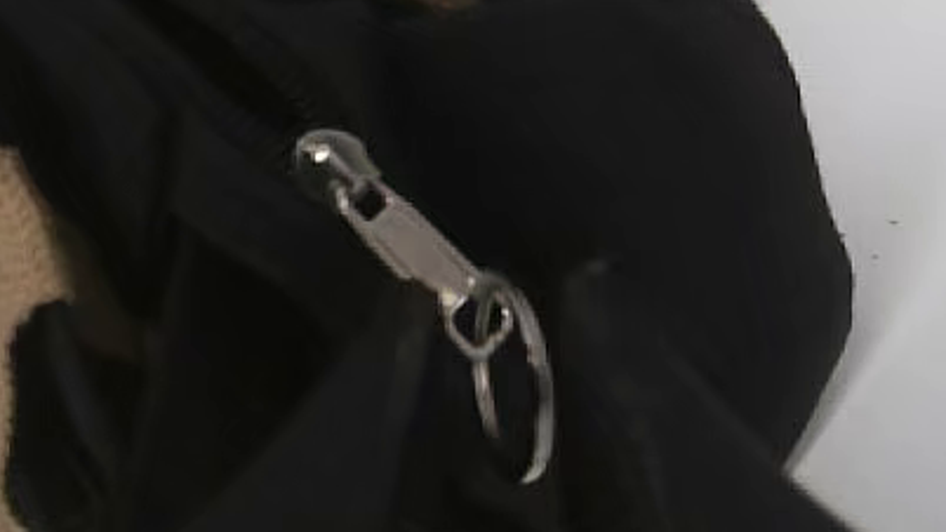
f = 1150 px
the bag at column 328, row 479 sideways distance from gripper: Left: 0.5 in
